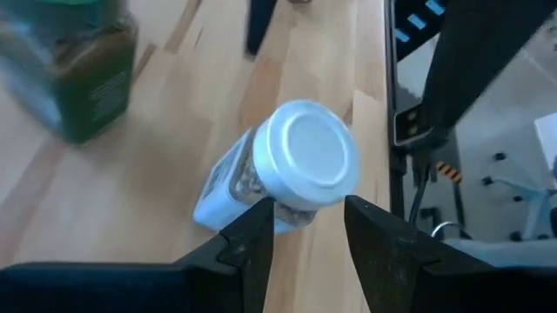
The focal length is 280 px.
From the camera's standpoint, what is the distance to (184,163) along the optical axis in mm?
192

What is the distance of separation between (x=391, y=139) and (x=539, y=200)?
220.4 centimetres

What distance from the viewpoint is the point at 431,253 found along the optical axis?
62 millimetres

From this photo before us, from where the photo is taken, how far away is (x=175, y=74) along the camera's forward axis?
0.694ft

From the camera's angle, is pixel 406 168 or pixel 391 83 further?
pixel 391 83

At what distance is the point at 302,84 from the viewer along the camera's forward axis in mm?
276

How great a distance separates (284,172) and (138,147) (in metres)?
0.126

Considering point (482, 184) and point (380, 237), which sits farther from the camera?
point (482, 184)

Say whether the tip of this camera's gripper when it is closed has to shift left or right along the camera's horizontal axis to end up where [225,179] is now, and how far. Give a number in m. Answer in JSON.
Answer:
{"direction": "left", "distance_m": 0.036}

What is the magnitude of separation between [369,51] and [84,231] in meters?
0.349

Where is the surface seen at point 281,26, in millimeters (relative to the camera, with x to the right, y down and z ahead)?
(1, -137, 291)

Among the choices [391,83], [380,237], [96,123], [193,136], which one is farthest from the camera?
[391,83]

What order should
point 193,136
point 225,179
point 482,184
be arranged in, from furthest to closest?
point 482,184
point 193,136
point 225,179

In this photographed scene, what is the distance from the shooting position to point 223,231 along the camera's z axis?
2.93 inches

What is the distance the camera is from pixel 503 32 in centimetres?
7.7

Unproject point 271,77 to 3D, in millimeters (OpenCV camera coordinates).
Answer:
(-8, -75, 259)

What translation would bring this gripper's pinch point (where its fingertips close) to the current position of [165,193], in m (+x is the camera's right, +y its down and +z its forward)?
(-0.083, 0.003, 0.070)

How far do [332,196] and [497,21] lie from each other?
0.072 metres

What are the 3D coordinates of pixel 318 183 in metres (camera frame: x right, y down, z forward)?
(0.013, 0.009, 0.101)

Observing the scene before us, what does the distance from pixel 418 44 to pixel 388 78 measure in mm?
402

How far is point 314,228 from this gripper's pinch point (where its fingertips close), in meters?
0.125

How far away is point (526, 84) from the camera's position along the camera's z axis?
3084 millimetres

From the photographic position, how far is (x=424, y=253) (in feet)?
0.202

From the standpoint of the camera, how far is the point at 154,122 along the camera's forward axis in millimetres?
192

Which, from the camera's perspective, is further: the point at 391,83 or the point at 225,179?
the point at 391,83

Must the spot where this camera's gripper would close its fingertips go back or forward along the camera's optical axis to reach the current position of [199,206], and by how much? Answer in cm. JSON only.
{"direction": "forward", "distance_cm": 6.3}
